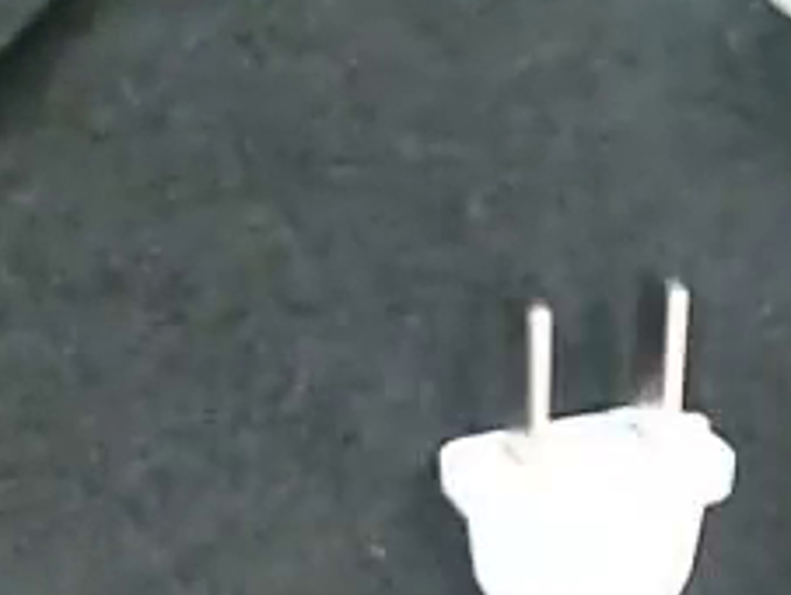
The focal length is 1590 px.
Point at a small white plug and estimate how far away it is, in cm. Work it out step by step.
Position in the image: (579, 505)
Opposite edges: (478, 579), (701, 521)
Size in the image = sqrt((701 - 478)^2 + (579 - 521)^2) = 230 px
Actual size ≈ 2.2 cm
Distance = focal length * actual size / size in the image = 1590 * 2.2 / 230 = 15.2 cm
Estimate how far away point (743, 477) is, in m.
0.161
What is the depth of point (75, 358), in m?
0.134
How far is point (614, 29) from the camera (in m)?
0.139
